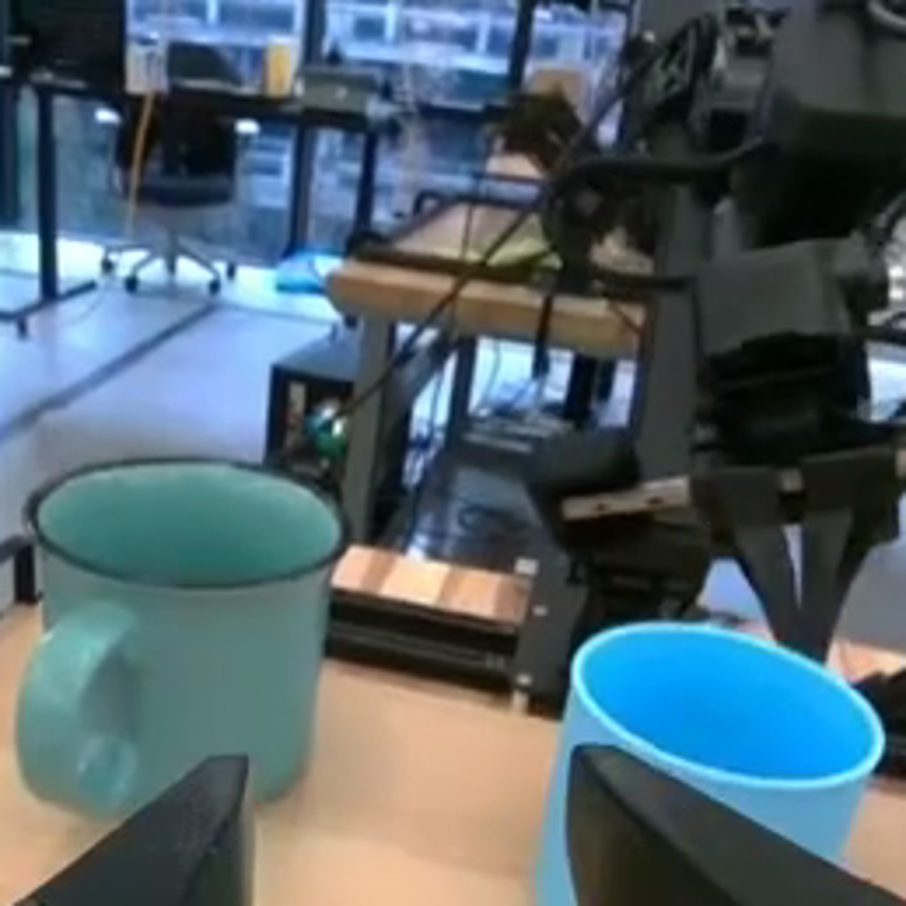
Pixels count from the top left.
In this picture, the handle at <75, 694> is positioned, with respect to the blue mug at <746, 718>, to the left.
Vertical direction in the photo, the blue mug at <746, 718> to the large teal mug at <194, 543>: up.
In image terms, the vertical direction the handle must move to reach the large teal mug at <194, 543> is up.
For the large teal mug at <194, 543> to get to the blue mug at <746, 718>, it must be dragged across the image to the right.
